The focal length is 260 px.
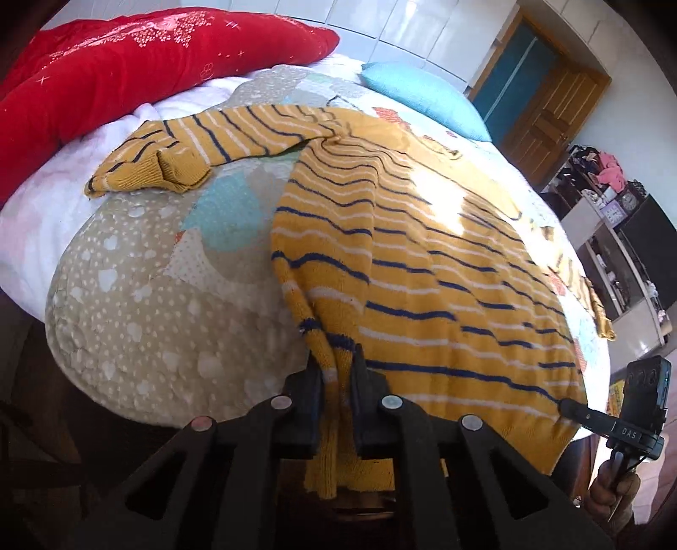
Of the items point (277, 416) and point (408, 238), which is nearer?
point (277, 416)

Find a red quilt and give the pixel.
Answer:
(127, 68)

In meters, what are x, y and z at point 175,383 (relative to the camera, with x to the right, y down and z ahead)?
(-0.105, 0.067, 0.136)

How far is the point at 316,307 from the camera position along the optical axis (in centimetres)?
13.5

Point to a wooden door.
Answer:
(550, 114)

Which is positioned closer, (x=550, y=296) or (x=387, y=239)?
(x=387, y=239)

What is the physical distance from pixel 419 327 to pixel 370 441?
120 mm

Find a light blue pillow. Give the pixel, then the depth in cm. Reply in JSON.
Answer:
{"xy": [423, 97], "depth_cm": 56.0}

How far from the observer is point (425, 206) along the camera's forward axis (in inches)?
11.37

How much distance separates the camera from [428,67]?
58.17 inches

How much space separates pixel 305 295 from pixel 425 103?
718 millimetres

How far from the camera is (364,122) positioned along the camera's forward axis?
38.2 centimetres

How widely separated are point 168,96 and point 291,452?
1.673ft

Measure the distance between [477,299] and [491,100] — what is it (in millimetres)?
3467

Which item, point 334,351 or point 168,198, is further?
point 168,198

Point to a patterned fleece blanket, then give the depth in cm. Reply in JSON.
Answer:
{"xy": [140, 305], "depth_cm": 13.4}

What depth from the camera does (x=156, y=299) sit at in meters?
0.14

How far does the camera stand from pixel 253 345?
0.15 meters

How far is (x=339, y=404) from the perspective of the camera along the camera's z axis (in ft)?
0.34

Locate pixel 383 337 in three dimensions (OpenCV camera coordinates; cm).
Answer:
(3.0, 3.6, 16.0)

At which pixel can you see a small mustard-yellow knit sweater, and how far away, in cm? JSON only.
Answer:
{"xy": [427, 262], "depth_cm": 22.3}

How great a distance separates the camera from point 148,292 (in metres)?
0.14
